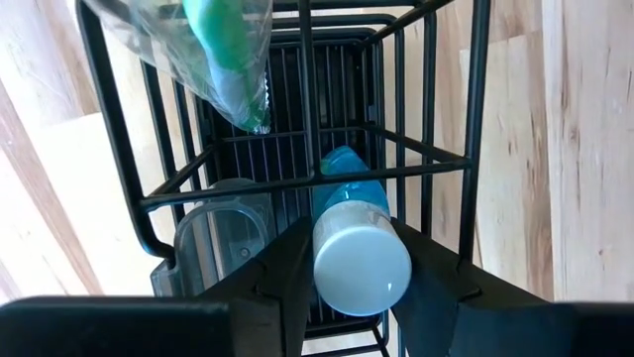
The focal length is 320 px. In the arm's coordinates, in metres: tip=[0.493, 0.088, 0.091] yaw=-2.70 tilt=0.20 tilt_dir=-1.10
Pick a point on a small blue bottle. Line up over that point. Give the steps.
Small blue bottle: pixel (354, 247)
Going straight down, the gripper lands at: (348, 237)
Error right in the picture ≈ -0.002 m
Error up in the picture ≈ 0.010 m (as if seen from straight overhead; perspective puts the point's pixel below the landing spot)
Picture right, in the arm's axes = (cos(yaw), sin(yaw)) = (cos(-2.70), sin(-2.70)) = (-0.904, -0.427)
Picture up, in the arm's axes = (-sin(yaw), cos(yaw)) = (0.427, -0.904)
Move = error right × picture right + error up × picture up = -0.002 × (-0.904, -0.427) + 0.010 × (0.427, -0.904) = (0.006, -0.008) m
Goal = tip + move = (0.493, 0.088) + (0.006, -0.008) = (0.499, 0.080) m
Distance to move = √(0.006² + (-0.008)²) = 0.010 m
Lined up before moving (within 0.02 m)? 0.010 < 0.02, so yes
